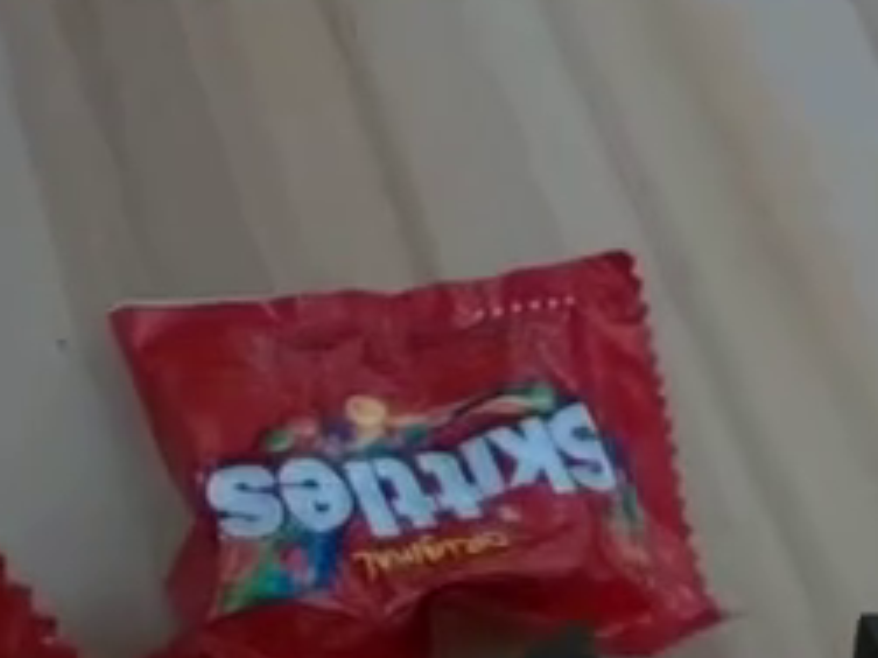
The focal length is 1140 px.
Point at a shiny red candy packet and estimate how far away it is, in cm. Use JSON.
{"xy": [414, 435], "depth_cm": 15.7}
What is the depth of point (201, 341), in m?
0.157
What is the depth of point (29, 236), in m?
0.164
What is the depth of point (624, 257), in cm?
18.2
